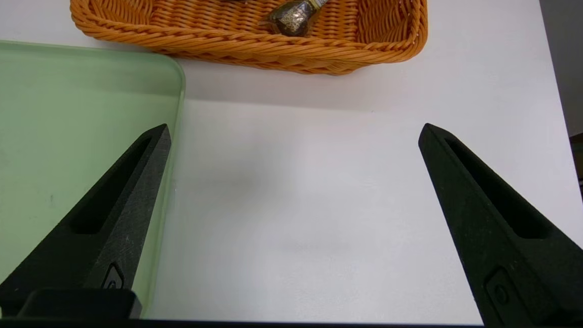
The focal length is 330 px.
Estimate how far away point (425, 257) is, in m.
0.299
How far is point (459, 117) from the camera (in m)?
0.346
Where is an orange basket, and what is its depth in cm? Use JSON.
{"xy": [252, 46], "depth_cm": 26.0}
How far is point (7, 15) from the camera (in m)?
0.358
